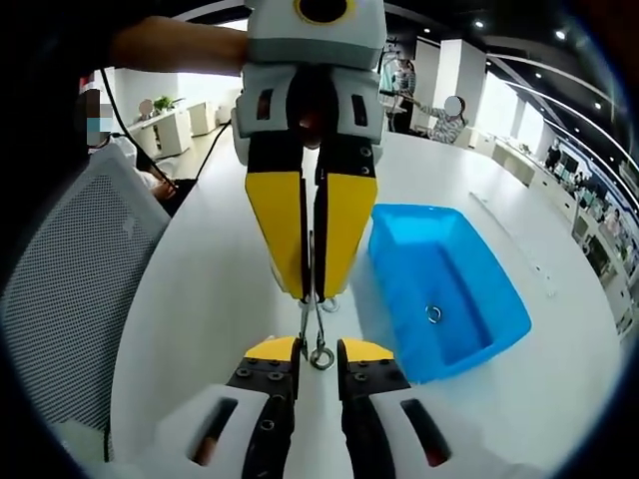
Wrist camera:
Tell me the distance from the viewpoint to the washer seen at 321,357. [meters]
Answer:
approx. 0.145 meters
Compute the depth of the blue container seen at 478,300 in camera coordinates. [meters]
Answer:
approx. 0.172 meters
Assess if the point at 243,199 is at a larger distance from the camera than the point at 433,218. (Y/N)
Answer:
Y
